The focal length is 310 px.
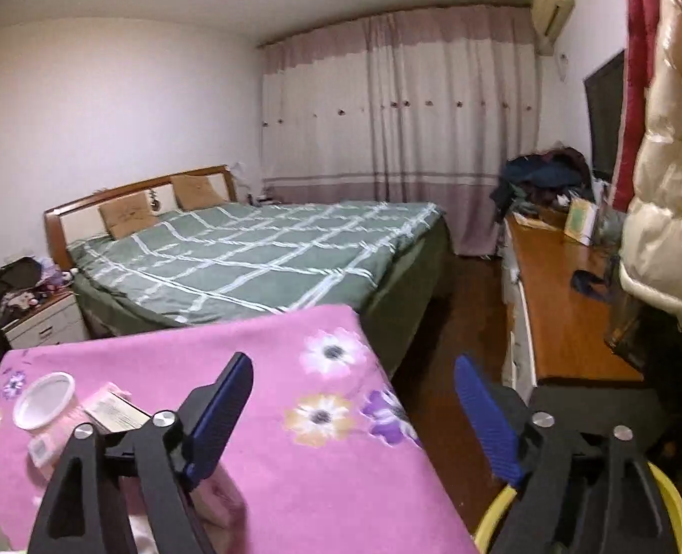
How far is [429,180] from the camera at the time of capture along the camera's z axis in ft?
8.72

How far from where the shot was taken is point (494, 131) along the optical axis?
88.66 inches

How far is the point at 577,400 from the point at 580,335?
0.596 feet

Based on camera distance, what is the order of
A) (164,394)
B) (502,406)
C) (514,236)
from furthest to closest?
(514,236)
(164,394)
(502,406)

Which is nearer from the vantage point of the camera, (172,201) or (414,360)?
(414,360)

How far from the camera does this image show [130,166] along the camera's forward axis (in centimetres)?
197.1

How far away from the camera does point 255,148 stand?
3.23 metres

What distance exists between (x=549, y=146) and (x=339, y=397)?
9.736 feet

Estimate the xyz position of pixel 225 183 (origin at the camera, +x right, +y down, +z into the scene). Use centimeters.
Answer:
(-116.7, -94.1, 285.3)

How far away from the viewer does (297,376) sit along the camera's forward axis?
0.29m

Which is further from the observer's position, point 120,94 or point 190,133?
point 190,133

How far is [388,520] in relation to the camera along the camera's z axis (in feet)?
0.48

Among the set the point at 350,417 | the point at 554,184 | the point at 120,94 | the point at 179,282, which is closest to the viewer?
the point at 350,417

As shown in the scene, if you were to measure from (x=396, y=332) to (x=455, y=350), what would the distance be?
0.59 meters

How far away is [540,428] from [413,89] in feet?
9.91

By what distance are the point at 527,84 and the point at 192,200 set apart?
3.15 meters

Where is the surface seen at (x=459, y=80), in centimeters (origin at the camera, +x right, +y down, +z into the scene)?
(105.1, -177.3, 220.8)

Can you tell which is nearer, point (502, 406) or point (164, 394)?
point (502, 406)

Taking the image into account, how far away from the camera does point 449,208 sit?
2.62m

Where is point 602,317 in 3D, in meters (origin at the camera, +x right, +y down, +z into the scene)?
(0.672, 0.105, 0.578)

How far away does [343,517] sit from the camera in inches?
6.04

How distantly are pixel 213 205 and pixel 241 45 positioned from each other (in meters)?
2.02

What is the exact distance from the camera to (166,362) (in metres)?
0.31
